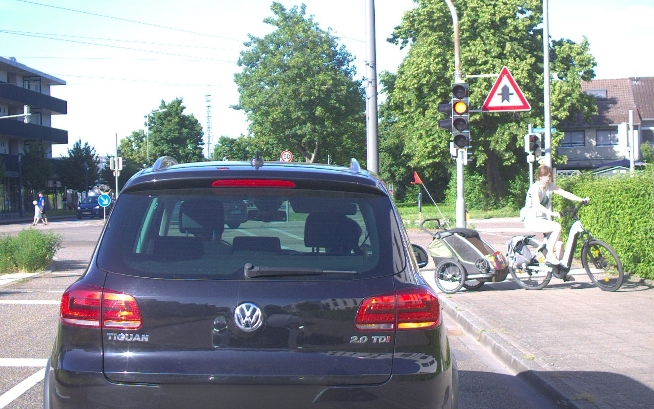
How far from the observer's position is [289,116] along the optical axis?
6712 centimetres

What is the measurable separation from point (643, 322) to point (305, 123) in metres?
57.1

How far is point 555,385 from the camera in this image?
8746mm

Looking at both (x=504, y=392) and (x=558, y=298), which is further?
(x=558, y=298)

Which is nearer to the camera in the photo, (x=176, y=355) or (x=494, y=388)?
(x=176, y=355)

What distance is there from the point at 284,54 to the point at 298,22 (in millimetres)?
3038

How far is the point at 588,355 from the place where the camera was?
10154 millimetres

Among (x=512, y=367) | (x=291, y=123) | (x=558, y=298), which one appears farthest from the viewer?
(x=291, y=123)

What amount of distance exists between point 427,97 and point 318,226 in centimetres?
4769

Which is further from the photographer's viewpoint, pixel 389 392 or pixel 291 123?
pixel 291 123

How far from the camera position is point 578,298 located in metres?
15.3

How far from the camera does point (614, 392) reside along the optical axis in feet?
27.5

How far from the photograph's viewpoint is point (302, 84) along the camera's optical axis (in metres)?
66.1

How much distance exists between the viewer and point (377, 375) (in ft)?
15.5

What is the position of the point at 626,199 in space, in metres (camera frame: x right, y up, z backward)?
(4.72, 0.02, -18.27)

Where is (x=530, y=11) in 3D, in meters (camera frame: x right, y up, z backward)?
(8.76, 7.99, -49.69)

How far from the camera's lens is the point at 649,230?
17.0 meters

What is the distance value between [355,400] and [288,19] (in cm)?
6458

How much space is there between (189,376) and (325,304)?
2.03 feet

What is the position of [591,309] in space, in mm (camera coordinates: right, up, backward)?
(3136, -1275, -13729)

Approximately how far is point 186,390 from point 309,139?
6489 centimetres

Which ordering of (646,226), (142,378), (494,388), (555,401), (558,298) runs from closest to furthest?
(142,378) → (555,401) → (494,388) → (558,298) → (646,226)

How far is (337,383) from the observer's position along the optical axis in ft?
15.4
